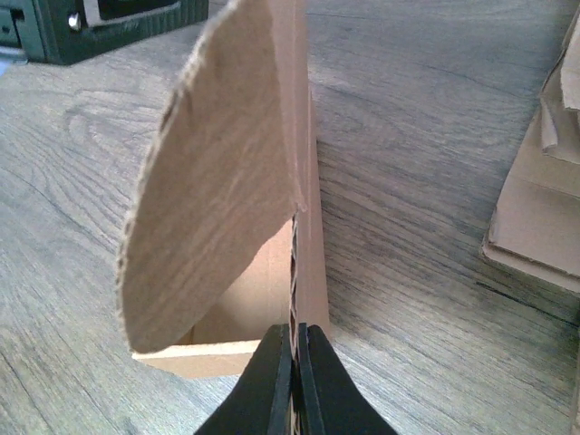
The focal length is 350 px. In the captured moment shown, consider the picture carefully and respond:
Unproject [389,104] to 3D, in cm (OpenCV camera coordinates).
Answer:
(8.0, -8.9, 27.8)

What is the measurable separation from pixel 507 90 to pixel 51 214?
44.3 cm

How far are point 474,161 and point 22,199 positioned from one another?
18.46 inches

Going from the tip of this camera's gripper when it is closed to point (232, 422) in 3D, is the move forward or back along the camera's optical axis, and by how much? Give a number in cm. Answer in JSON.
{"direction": "back", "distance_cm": 4.3}

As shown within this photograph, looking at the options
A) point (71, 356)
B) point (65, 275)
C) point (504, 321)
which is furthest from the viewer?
point (65, 275)

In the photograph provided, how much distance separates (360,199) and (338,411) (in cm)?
21.4

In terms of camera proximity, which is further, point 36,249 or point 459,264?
point 36,249

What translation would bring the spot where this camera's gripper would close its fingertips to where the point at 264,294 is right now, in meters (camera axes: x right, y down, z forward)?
(-0.019, 0.020, 0.154)

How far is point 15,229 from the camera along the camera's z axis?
39.3 centimetres

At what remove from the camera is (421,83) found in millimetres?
274

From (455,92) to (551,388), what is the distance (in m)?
0.199

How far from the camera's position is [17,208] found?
1.332 feet

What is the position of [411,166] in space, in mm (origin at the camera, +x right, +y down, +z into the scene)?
(89, -37, 254)

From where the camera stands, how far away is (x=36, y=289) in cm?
34.8

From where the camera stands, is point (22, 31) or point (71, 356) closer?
point (22, 31)

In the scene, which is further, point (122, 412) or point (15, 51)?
point (122, 412)

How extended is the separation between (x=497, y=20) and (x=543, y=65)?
2.16 inches

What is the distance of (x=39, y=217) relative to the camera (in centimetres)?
38.6

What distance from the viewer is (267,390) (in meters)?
0.062

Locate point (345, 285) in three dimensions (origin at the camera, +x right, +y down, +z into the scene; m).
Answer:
(0.039, 0.047, 0.242)

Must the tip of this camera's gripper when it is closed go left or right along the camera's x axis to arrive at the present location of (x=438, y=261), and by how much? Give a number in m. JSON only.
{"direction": "right", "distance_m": 0.095}

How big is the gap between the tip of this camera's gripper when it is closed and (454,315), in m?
0.155

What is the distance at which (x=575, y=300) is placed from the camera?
7.61 inches

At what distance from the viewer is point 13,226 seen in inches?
15.64

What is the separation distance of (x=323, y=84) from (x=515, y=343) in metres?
0.239

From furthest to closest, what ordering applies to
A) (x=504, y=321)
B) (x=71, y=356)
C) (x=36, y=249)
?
(x=36, y=249), (x=71, y=356), (x=504, y=321)

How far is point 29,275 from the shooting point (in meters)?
0.359
